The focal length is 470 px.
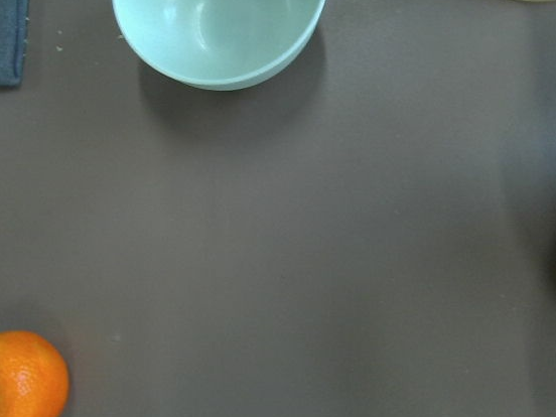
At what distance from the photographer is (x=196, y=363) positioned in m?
0.319

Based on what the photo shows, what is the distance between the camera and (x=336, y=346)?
1.013 feet

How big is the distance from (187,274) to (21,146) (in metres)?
0.163

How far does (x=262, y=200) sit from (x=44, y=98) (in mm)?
186

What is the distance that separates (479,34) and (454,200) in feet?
0.379

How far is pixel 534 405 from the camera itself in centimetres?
29.1

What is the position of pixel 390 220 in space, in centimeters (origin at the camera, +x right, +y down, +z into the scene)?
(7.5, 0.8, 31.2)

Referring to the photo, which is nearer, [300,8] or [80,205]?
[300,8]

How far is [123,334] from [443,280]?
0.222 meters

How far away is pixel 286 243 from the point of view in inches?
12.57

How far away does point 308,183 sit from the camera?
0.321 meters

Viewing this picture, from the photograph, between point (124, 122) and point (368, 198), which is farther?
point (124, 122)

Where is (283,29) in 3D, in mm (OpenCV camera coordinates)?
(4, -124, 321)

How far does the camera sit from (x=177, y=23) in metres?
0.325

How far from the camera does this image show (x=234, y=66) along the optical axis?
1.063 ft

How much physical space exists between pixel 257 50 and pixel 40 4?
181mm

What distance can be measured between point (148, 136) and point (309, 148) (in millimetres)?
118

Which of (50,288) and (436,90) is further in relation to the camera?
(50,288)

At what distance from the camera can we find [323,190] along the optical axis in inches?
12.57

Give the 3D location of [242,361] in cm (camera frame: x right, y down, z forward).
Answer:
(-2.4, 10.3, 31.6)

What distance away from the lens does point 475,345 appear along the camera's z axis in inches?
11.76
